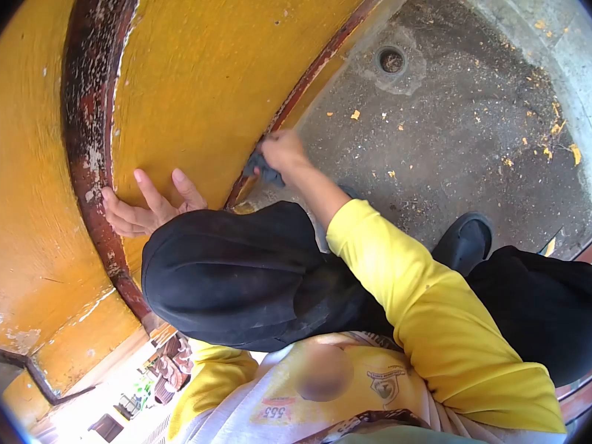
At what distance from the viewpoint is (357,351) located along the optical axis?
0.777ft

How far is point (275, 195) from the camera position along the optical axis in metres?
0.594

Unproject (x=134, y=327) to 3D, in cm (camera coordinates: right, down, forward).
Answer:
(-28.7, 18.9, 29.7)

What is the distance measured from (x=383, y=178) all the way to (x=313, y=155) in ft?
0.523

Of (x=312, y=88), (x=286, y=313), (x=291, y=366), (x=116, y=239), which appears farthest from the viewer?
(x=312, y=88)

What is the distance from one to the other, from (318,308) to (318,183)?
17.0cm

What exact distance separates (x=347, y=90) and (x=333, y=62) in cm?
8.4

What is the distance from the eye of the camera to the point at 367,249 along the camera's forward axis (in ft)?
0.881

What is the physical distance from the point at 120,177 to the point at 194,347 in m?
0.299

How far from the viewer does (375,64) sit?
1.102ft

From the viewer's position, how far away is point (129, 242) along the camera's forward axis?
0.275m

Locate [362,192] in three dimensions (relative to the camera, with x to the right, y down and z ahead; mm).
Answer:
(142, -63, 469)

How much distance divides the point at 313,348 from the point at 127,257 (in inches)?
12.33

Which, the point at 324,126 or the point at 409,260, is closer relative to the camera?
the point at 409,260

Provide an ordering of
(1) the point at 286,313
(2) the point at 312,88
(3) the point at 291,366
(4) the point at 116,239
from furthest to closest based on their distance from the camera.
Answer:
(2) the point at 312,88 > (4) the point at 116,239 > (3) the point at 291,366 > (1) the point at 286,313

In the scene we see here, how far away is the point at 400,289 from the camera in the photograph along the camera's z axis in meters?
0.242

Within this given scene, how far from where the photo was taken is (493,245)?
344mm

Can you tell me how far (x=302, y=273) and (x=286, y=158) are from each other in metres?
0.180

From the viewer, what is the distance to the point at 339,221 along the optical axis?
29.6 centimetres

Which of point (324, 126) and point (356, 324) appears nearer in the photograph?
point (356, 324)

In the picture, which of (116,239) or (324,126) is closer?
(116,239)

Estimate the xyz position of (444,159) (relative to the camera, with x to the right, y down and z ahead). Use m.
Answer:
(0.280, -0.115, 0.353)

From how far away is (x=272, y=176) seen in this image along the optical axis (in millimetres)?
378
